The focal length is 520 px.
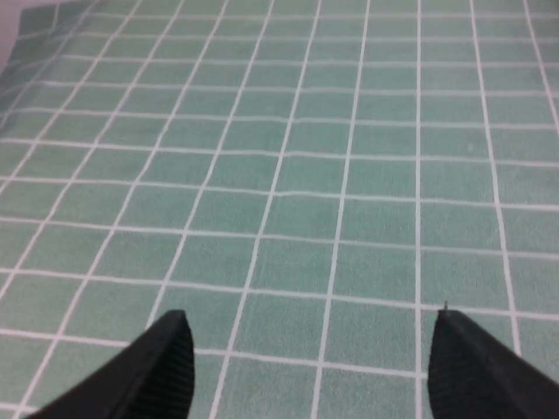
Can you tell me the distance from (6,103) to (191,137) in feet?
0.574

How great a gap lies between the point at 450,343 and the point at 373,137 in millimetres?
285

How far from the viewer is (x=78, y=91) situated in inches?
17.87

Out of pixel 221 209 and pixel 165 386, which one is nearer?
pixel 165 386

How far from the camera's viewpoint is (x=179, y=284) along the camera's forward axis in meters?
0.304

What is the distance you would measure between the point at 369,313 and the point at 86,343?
0.151 m

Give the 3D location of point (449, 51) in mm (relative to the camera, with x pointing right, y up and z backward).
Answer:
(143, 133, -440)

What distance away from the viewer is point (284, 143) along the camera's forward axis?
380 millimetres

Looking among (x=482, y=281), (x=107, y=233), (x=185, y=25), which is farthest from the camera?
(x=185, y=25)

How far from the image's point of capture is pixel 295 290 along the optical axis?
292mm

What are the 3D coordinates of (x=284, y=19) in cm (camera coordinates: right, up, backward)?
(0.5, 18.1, -50.5)

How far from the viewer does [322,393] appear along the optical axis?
0.250 meters

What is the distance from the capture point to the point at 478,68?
41.9 cm

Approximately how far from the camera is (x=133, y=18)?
1.753 feet

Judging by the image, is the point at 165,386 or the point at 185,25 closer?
the point at 165,386

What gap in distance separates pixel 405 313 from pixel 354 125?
0.162 metres

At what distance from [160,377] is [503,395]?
0.058 metres

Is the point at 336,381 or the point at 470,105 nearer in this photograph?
the point at 336,381

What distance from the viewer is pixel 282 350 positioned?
0.268 metres

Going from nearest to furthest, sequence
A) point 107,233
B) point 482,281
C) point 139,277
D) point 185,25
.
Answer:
point 482,281 → point 139,277 → point 107,233 → point 185,25

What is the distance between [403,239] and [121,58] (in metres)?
0.319

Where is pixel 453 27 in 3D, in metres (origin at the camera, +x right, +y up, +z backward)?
(0.155, 0.162, -0.465)

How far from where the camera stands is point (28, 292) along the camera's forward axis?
0.311m
